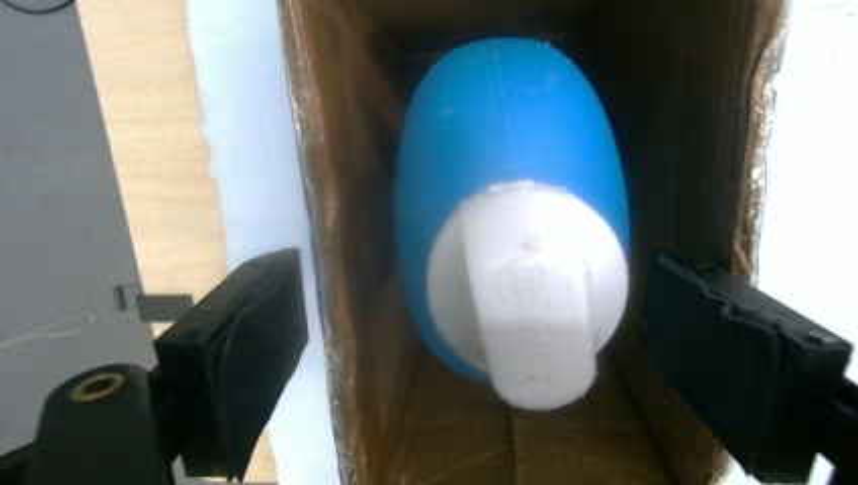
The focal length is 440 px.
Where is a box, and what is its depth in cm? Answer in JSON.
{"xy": [674, 57], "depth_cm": 11.9}
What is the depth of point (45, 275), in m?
1.085
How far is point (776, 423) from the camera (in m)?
0.063
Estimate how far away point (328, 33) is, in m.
0.109
